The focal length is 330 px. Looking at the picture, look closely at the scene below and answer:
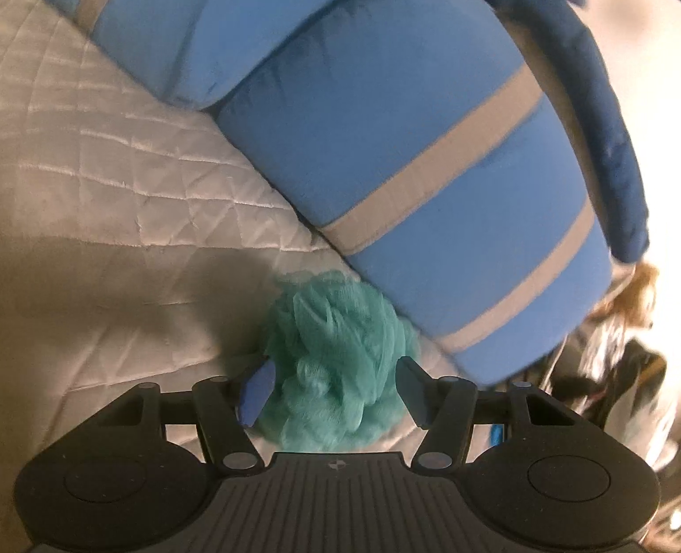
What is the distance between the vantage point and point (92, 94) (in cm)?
18.9

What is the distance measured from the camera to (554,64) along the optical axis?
328mm

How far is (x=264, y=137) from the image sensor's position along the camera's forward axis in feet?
1.016

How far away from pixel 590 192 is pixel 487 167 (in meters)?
0.308

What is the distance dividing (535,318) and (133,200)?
1.675 feet

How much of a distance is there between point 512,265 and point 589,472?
1.238ft

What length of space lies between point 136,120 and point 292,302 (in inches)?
8.34

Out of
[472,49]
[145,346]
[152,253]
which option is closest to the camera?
[145,346]

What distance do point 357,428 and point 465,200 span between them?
0.260 metres

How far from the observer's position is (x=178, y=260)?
0.212 meters

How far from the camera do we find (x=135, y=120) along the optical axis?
21.9 cm

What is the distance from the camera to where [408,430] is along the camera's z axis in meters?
0.314

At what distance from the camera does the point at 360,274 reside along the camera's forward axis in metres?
0.388

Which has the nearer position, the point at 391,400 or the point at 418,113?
the point at 391,400

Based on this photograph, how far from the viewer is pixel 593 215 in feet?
1.267

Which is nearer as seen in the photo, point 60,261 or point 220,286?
point 60,261

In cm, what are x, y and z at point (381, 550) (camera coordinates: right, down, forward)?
(0.6, 4.2, 3.7)

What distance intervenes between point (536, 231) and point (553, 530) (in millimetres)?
402

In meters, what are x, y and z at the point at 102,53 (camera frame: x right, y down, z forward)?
(-0.243, -0.233, 0.211)

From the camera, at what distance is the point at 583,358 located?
46.9 cm

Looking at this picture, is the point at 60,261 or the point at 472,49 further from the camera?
the point at 472,49

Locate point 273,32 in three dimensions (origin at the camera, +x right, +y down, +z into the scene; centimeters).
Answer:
(-6.5, -24.2, 25.3)

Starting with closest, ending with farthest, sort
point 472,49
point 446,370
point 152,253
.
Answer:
point 152,253, point 472,49, point 446,370
